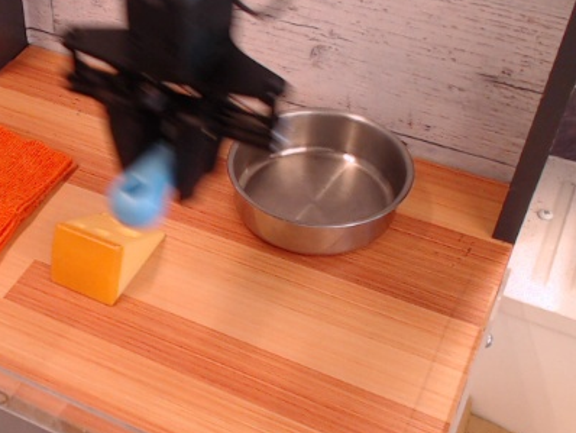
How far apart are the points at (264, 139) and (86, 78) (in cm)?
8.4
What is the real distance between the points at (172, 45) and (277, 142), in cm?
5.9
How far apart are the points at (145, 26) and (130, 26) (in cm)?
0.7
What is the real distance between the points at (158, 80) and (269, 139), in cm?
5.1
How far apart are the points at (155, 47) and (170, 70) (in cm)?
1.1
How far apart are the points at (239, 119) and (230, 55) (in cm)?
2.7
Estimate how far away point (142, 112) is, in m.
0.382
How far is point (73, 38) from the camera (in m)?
0.375
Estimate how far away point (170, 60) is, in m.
0.347
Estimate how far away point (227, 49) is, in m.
0.366
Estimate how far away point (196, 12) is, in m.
0.333
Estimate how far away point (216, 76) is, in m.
0.353
